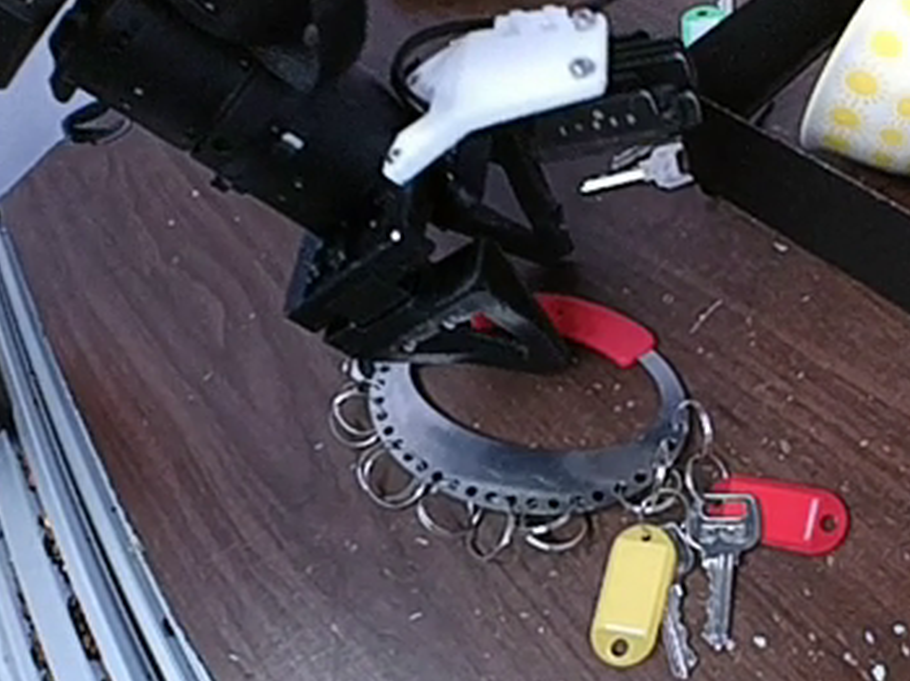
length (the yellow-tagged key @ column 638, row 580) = 1.9 inches
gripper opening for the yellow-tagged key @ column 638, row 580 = 0.9 inches
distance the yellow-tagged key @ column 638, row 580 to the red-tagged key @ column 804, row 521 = 2.3 inches
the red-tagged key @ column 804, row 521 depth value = 11.2 inches
